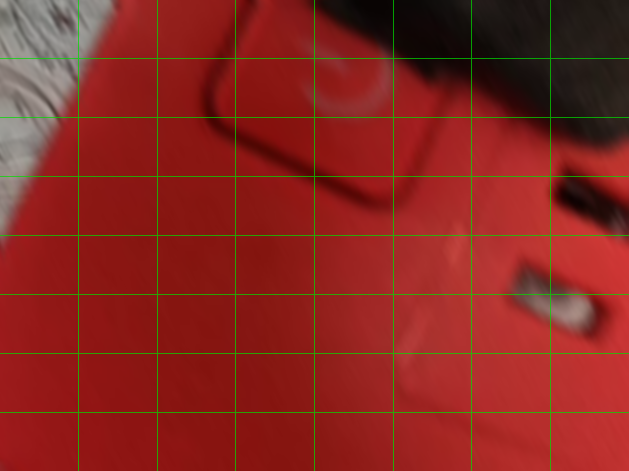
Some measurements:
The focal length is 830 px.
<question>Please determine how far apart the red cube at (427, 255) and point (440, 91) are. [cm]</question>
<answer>1 cm.</answer>
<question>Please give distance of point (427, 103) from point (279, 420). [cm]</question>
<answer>2 cm.</answer>
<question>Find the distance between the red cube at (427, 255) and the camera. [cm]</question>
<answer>5 cm.</answer>
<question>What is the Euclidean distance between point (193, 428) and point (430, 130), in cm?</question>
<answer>2 cm.</answer>
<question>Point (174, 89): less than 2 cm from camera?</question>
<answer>No.</answer>
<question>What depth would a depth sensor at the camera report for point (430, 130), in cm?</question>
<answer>5 cm.</answer>
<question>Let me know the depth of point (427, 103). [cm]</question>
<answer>5 cm.</answer>
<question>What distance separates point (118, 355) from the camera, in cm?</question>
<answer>4 cm.</answer>
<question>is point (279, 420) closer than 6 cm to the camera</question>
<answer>Yes.</answer>
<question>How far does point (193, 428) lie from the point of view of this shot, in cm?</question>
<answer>5 cm.</answer>
